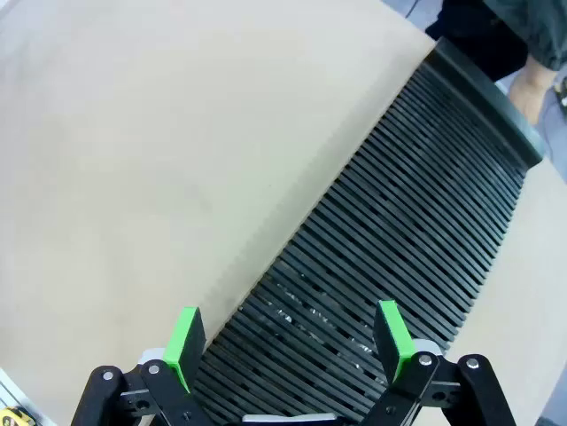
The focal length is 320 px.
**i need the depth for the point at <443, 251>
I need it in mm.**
247 mm

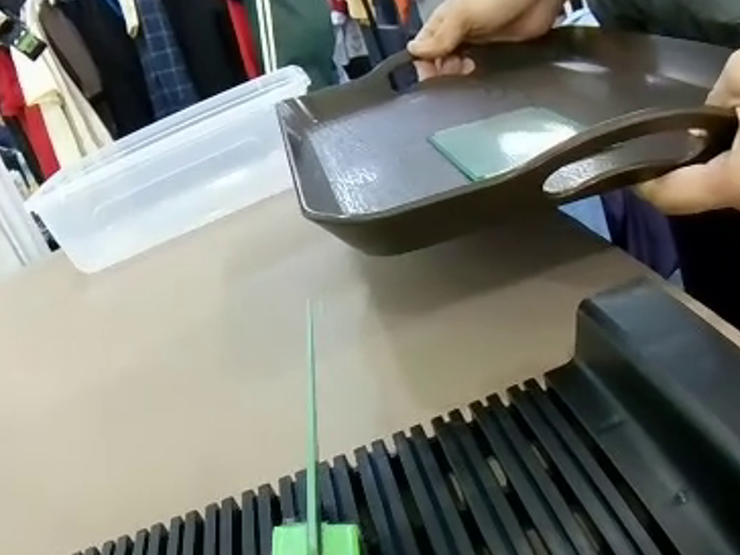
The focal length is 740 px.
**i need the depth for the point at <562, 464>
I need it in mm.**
231 mm

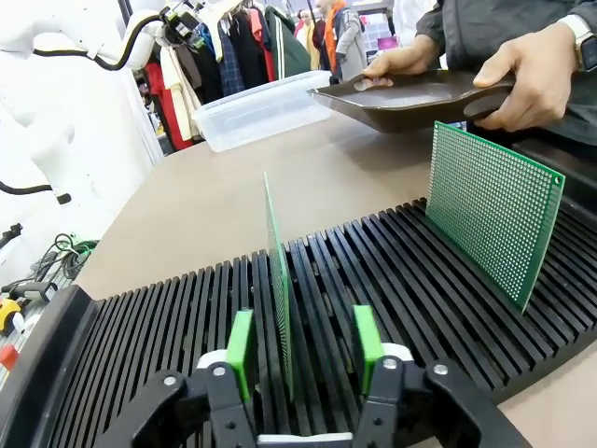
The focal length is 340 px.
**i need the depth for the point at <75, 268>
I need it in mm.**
685 mm

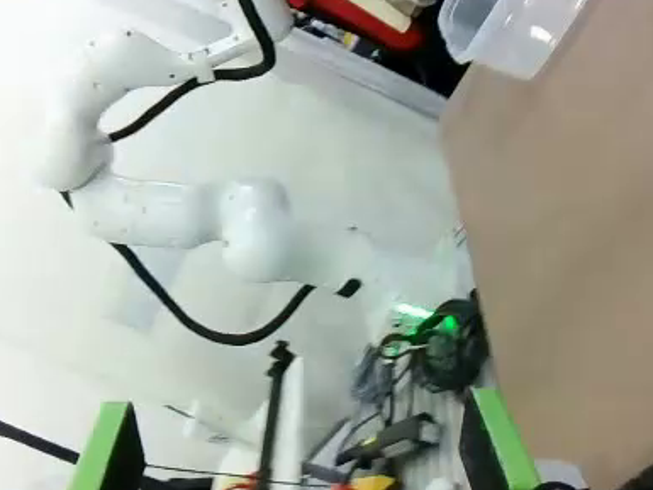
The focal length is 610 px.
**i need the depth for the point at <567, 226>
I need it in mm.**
546 mm

